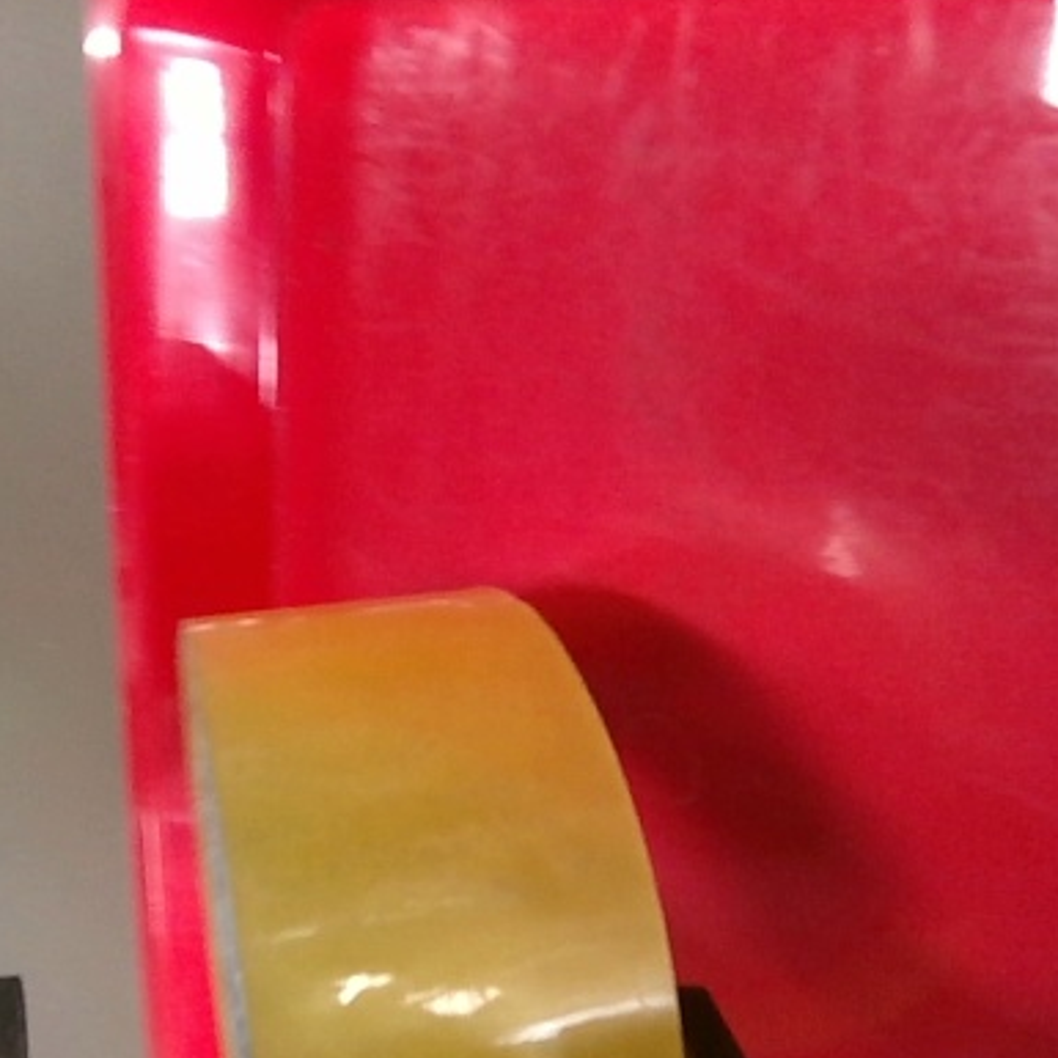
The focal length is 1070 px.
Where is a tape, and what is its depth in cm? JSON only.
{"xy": [446, 976], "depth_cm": 11.9}
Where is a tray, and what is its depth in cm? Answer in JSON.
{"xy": [806, 322], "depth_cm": 14.3}
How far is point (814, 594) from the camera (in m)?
0.152
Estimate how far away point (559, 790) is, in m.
0.131
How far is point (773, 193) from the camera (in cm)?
14.1
